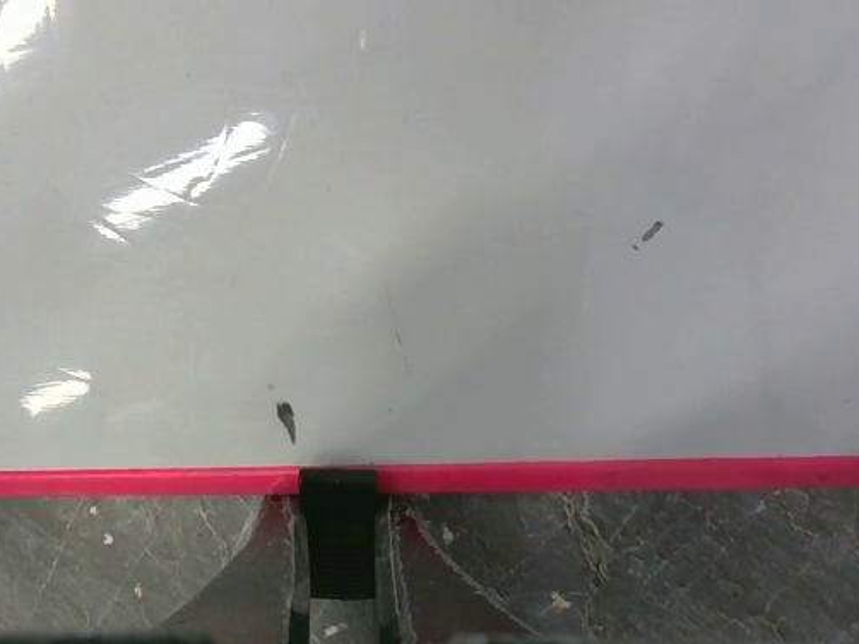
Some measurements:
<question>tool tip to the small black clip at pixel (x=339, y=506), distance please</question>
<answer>2 cm</answer>
